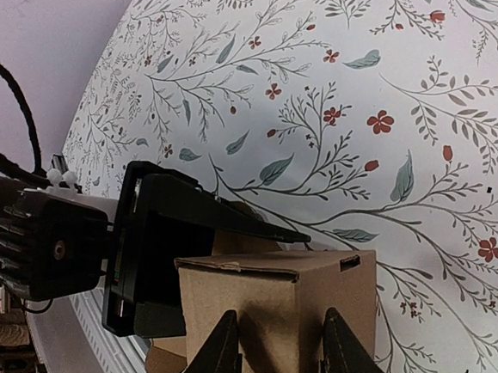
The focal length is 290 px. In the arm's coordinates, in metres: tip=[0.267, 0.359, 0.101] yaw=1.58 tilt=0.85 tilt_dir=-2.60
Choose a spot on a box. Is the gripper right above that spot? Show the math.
Box: pixel (281, 292)
Going straight down, the gripper lands at: (279, 322)
Error right in the picture ≈ 0.006 m
Error up in the picture ≈ 0.012 m
Picture right, in the arm's axes = (cos(yaw), sin(yaw)) = (cos(1.58), sin(1.58)) = (-0.009, 1.000)
Picture up, in the arm's axes = (-sin(yaw), cos(yaw)) = (-1.000, -0.009)
Move = error right · picture right + error up · picture up = 0.006 · (-0.009, 1.000) + 0.012 · (-1.000, -0.009) = (-0.012, 0.006) m
New position = tip + move = (0.267, 0.359) + (-0.012, 0.006) = (0.255, 0.365) m
Length of the move = √((-0.012)² + 0.006²) = 0.013 m
Lined up (within 0.02 m)? 0.013 < 0.02, so yes
